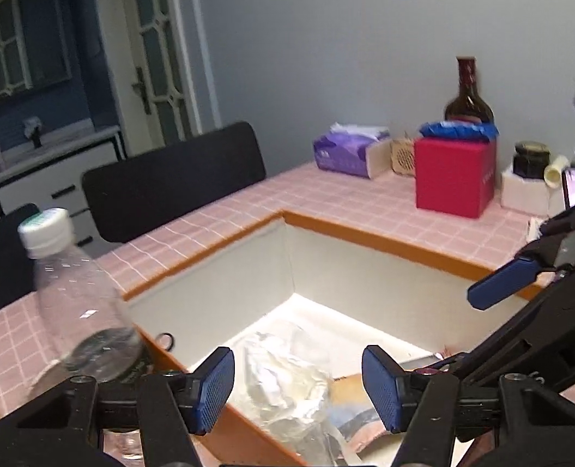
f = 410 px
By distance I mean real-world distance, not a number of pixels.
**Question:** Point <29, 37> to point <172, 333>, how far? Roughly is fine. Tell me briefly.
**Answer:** The distance is about 2449 mm.

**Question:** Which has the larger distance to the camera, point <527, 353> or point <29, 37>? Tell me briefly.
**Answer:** Point <29, 37> sits farther back.

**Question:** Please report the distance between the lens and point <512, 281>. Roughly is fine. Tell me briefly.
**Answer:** Estimated at 212 mm.

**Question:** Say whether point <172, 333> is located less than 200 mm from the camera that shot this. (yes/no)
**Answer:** No

